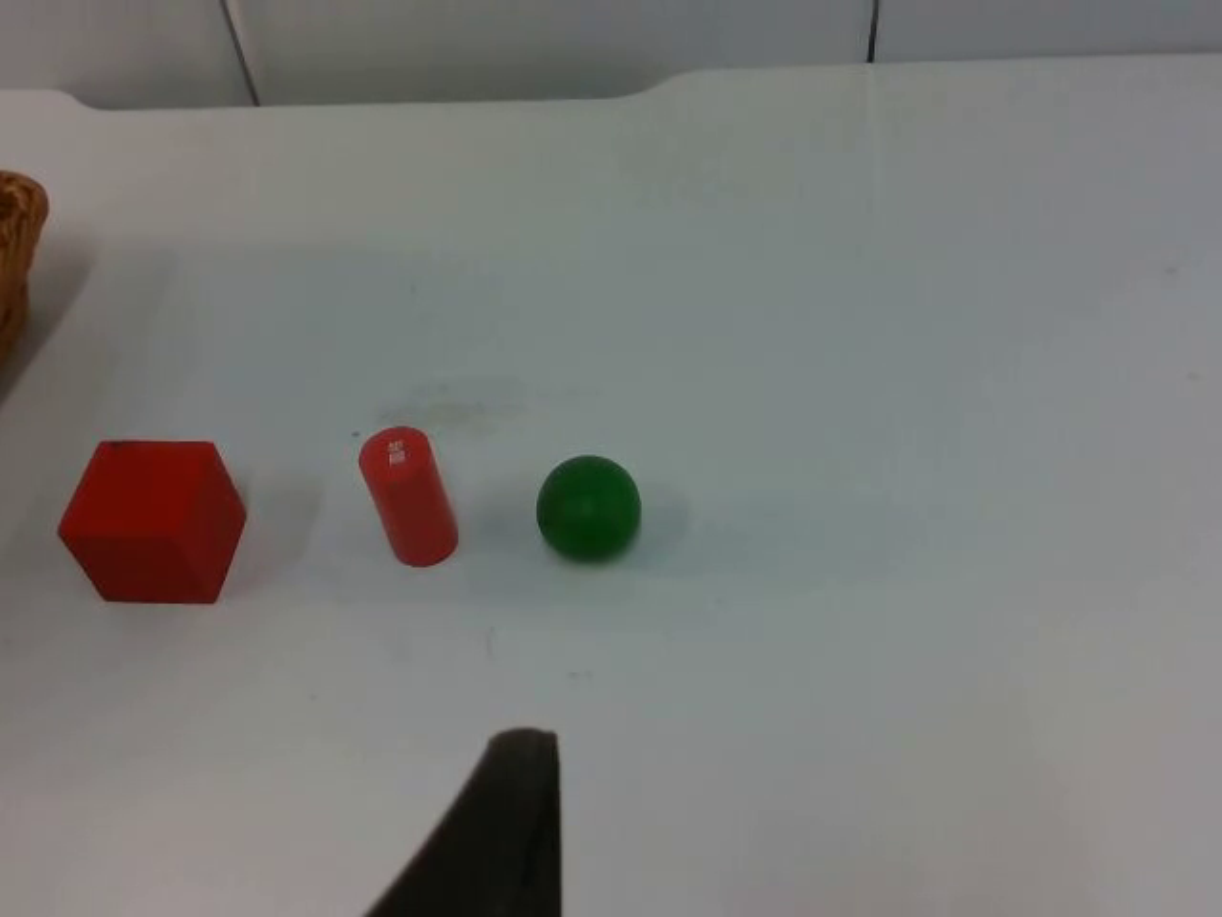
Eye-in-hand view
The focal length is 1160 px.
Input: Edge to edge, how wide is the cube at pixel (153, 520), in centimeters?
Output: 7.4
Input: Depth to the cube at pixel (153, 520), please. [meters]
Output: 0.455
